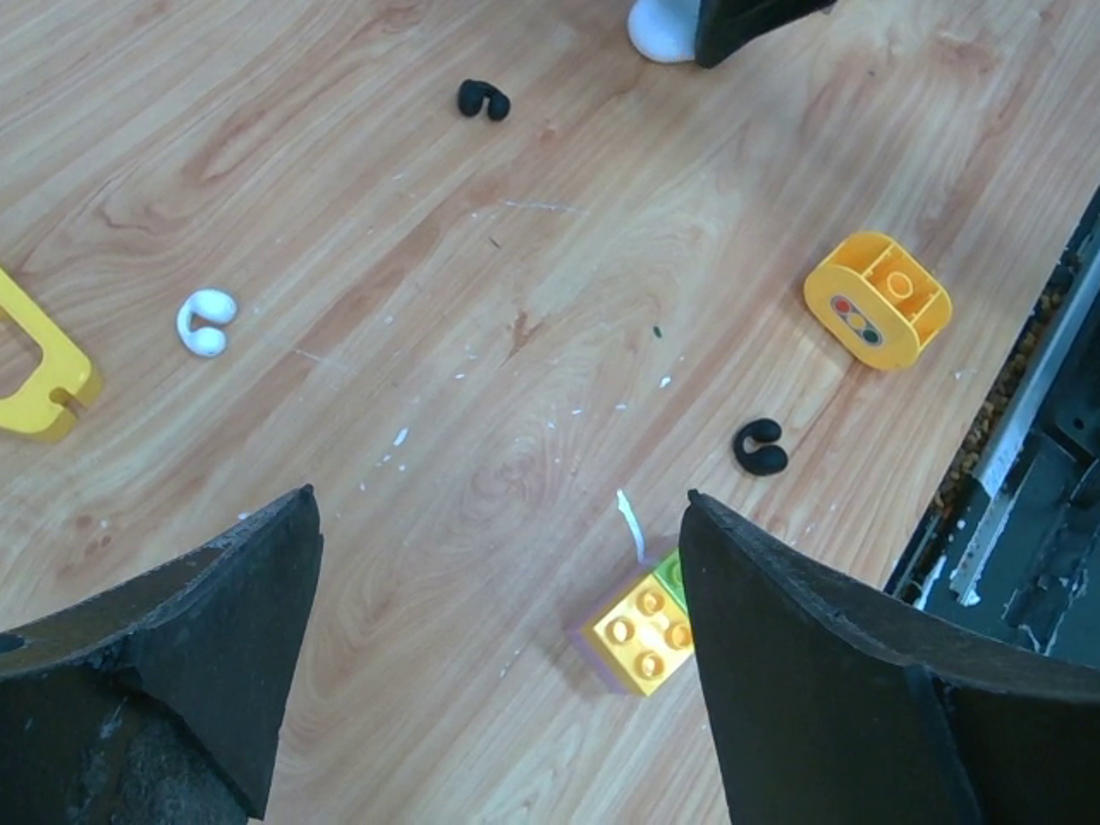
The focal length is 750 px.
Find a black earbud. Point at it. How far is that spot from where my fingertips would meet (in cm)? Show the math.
Where the fingertips would meet: at (499, 506), depth ~ 14.9 cm
Black earbud: at (763, 463), depth ~ 33.5 cm
Ahead = object depth - fingertip depth = 33.5 - 14.9 = 18.6 cm
Right of the fingertips ~ 11.8 cm
Down from the fingertips ~ 0.2 cm
Total distance = sqrt(ahead**2 + right**2 + down**2) = sqrt(18.6**2 + 11.8**2 + 0.2**2) = 22.0 cm
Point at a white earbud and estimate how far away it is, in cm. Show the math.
Position in the image: (212, 305)
Edge pixels: (194, 351), (215, 289)
Span in pixels = sqrt((215 - 194)**2 + (351 - 289)**2) = 65 px
Actual span ~ 2.7 cm
Depth = focal length * actual span / span in pixels = 750 * 2.7 / 65 = 31.2 cm
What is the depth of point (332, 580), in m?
0.292
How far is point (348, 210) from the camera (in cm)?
34.2
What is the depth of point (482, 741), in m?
0.285
